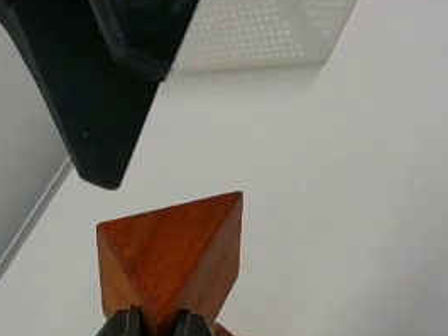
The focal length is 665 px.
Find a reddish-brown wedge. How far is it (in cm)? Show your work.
Pixel: (171, 252)
Edge pixels: (102, 303), (224, 303)
Size in pixels = 224 - 102 = 122 px
Physical size ~ 3.1 cm
Distance = focal length * physical size / size in pixels = 665 * 3.1 / 122 = 16.9 cm
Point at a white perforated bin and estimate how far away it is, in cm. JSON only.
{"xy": [259, 2], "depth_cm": 57.4}
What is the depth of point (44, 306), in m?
0.650
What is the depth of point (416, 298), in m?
0.428
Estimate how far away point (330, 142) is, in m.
0.548
